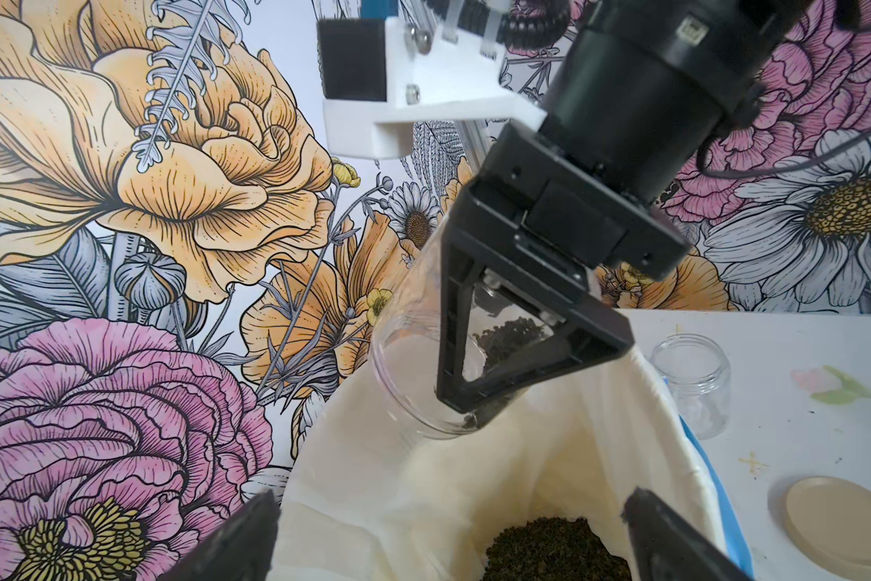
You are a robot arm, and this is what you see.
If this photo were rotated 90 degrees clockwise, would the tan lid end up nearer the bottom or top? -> bottom
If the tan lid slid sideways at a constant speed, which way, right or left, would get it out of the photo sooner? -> right
